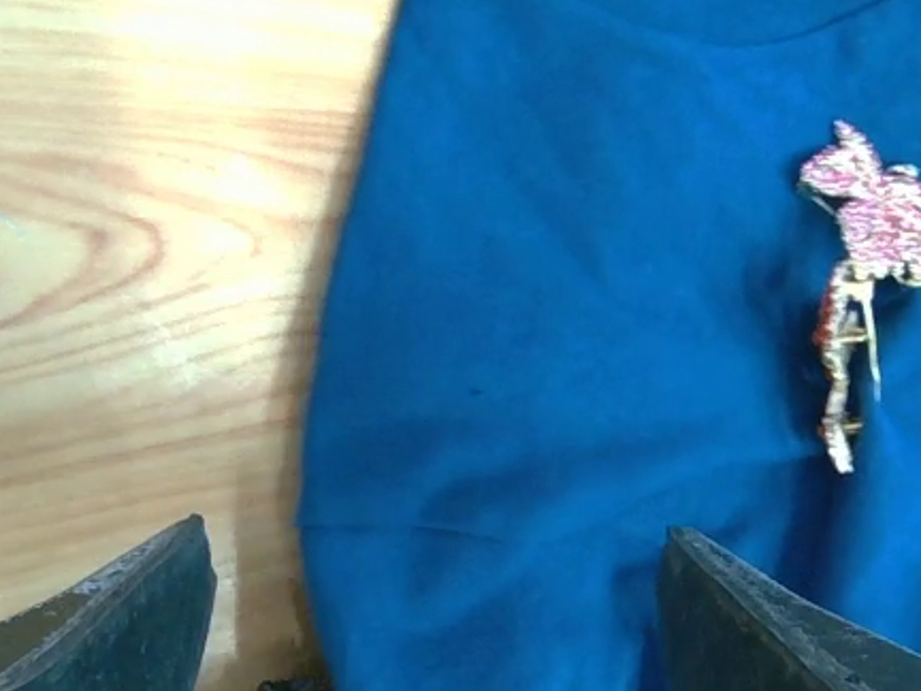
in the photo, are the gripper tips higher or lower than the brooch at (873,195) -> Lower
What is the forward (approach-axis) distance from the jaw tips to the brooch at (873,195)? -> ~11.1 centimetres
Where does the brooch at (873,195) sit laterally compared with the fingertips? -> Right by 10.9 centimetres
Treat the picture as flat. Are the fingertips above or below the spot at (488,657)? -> Above
